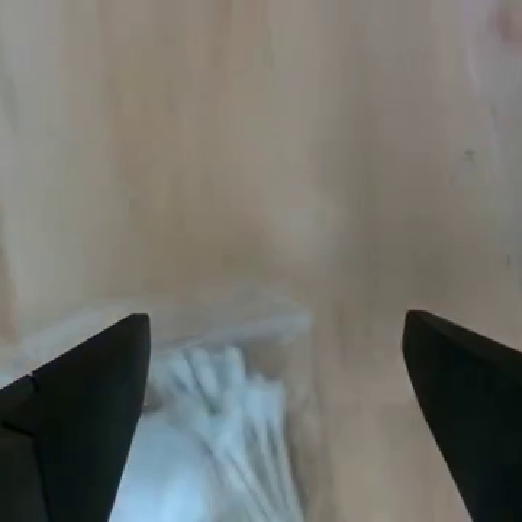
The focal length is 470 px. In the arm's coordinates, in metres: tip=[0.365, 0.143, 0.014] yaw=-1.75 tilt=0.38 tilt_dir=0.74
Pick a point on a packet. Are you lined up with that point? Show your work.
Packet: pixel (202, 435)
Spot straight below the gripper: (303, 319)
Gap right in the image: about -0.024 m
Gap up in the image: about -0.031 m
Image right, in the arm's axes = (cos(yaw), sin(yaw)) = (cos(-1.75), sin(-1.75)) = (-0.178, -0.984)
Image up, in the arm's axes = (-sin(yaw), cos(yaw)) = (0.984, -0.178)
Move = gap right * image right + gap up * image up = -0.024 * (-0.178, -0.984) + (-0.031) * (0.984, -0.178) = (-0.026, 0.029) m
New position = tip + move = (0.365, 0.143) + (-0.026, 0.029) = (0.339, 0.172) m
Distance to move = sqrt((-0.026)^2 + 0.029^2) = 0.039 m
Lined up (within 0.02 m)? 0.039 >= 0.02, so no
